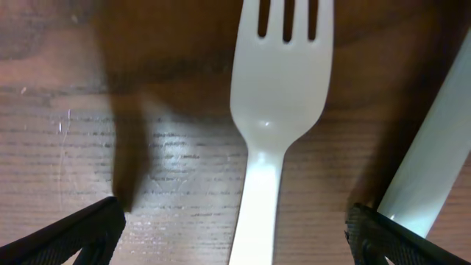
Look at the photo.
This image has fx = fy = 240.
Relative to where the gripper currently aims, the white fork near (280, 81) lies fourteen millimetres right and fifty-five millimetres up.
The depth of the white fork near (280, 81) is seventy-three millimetres.
